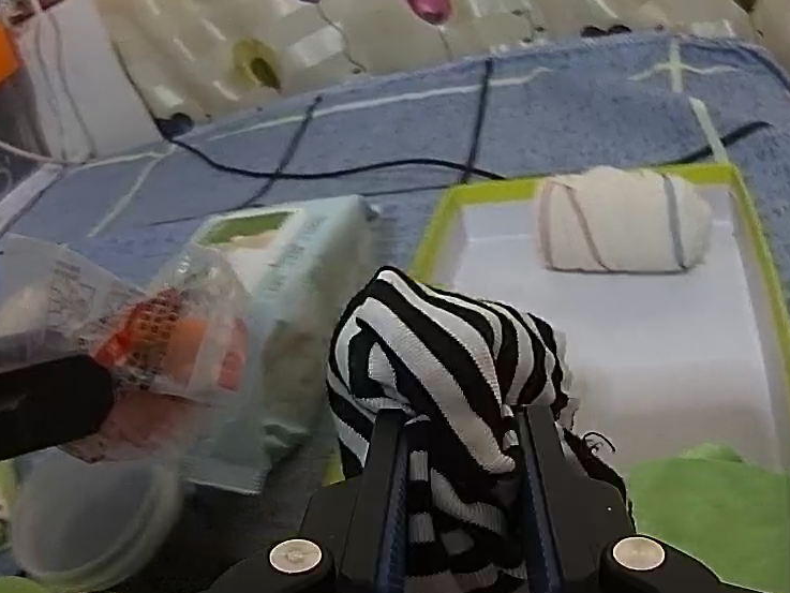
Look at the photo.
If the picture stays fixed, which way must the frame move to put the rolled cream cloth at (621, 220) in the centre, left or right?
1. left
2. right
2
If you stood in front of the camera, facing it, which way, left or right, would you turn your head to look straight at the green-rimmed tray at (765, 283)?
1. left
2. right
1
